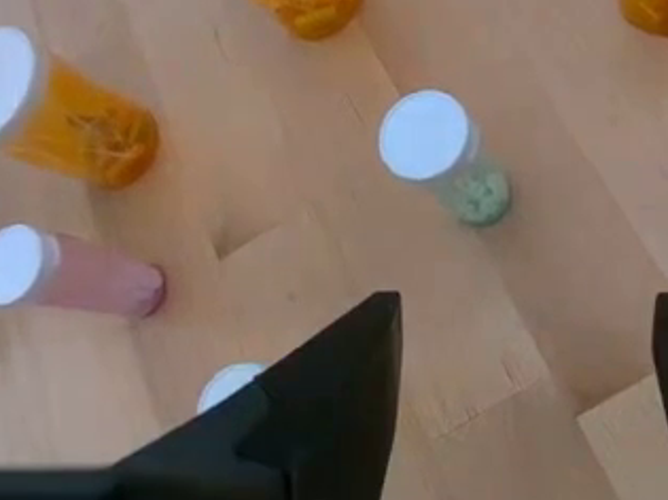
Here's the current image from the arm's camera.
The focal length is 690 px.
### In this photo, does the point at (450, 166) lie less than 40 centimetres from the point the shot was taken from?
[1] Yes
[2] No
1

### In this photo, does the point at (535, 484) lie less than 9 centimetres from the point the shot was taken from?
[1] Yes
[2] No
2

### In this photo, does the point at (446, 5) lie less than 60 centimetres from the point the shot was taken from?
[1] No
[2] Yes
2

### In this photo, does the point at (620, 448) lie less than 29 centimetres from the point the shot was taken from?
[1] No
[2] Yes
2

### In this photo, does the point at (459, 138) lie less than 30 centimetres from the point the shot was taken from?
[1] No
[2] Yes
2

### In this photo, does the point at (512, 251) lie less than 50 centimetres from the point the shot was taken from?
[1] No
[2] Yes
2

